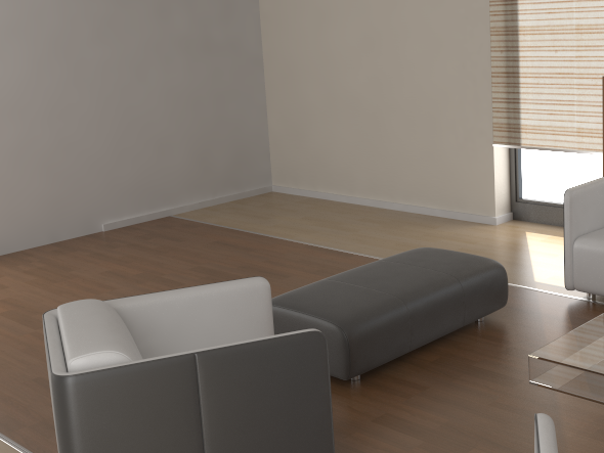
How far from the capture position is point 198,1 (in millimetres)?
8191

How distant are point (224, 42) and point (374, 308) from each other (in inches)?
186

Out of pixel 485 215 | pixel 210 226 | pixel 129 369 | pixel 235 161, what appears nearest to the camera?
pixel 129 369

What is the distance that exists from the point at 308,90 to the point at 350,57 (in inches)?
25.4

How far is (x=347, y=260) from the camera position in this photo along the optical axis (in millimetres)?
6436

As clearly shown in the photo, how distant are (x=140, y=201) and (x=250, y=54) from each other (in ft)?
5.89

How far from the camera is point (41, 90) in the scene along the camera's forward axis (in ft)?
24.0

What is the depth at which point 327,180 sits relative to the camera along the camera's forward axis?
8470mm

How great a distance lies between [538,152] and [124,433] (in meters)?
4.79

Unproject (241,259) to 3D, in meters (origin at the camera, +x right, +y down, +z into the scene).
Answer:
(-0.44, 0.23, 6.67)

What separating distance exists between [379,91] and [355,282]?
11.1 ft

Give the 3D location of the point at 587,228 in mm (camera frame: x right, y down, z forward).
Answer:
(1676, 14, 5247)

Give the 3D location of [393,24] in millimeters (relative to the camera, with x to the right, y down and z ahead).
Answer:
(763, -1693, 7472)

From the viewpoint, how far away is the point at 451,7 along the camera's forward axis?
700 cm

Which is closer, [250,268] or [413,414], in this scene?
[413,414]

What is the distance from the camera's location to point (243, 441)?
10.4ft

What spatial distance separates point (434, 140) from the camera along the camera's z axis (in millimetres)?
7413

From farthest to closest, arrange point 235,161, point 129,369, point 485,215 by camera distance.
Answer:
point 235,161 → point 485,215 → point 129,369

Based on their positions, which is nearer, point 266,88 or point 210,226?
point 210,226

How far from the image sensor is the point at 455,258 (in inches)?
199

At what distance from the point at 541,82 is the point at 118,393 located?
4517mm

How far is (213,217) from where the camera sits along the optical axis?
8.10 m

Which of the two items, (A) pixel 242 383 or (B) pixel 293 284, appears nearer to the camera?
(A) pixel 242 383
